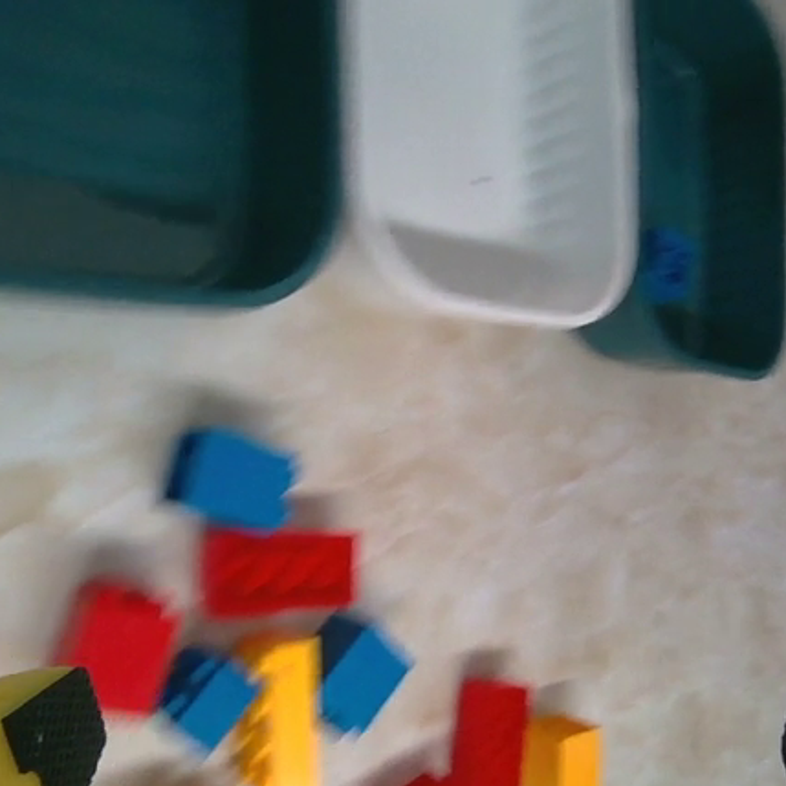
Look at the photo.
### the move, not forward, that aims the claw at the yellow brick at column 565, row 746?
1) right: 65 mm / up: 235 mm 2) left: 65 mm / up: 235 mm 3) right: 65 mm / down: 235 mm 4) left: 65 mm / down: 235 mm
3

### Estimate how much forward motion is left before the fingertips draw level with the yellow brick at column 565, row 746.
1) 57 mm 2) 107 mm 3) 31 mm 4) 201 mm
4

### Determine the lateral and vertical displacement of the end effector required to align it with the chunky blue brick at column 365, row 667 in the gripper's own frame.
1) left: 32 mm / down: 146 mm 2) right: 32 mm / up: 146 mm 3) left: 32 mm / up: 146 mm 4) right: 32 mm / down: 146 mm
1

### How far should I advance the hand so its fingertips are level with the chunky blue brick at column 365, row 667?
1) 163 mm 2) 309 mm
1

